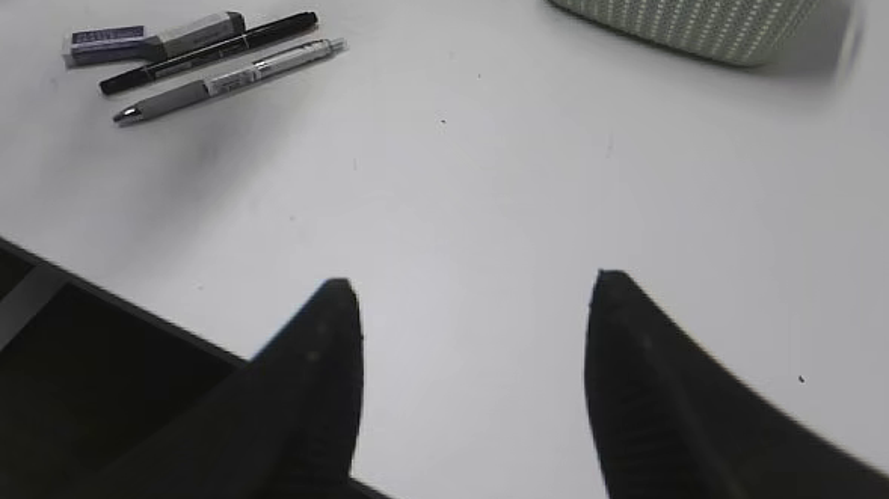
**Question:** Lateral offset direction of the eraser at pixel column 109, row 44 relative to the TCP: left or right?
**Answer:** Left

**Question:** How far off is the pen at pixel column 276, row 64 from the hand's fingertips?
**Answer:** 379 mm

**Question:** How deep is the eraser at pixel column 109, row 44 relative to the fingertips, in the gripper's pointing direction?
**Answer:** 360 mm

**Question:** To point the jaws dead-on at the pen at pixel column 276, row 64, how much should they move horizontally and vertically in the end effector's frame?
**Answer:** 120 mm to the left; 53 mm down

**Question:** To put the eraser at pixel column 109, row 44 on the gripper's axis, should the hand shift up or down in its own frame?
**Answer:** Down

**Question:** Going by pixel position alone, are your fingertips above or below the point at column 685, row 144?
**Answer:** Below

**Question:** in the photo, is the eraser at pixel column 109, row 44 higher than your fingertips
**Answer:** Yes

